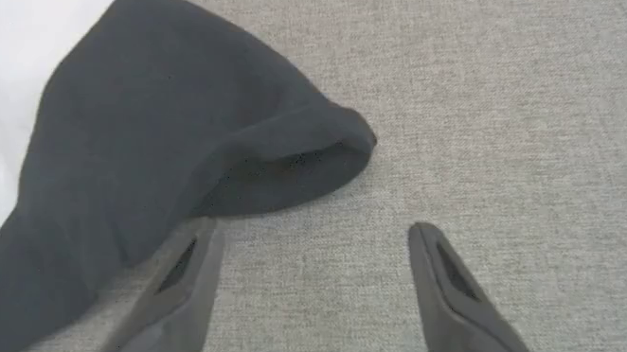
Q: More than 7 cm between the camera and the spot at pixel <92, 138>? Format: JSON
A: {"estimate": true}
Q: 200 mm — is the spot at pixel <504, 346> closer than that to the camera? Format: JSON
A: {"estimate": true}
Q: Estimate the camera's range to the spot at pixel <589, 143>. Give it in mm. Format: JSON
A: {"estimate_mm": 167}
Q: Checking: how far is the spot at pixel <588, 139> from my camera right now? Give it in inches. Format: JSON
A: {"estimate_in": 6.6}
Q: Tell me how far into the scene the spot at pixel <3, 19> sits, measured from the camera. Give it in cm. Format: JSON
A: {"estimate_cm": 17.8}
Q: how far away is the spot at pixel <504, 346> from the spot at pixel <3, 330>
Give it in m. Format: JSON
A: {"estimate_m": 0.161}
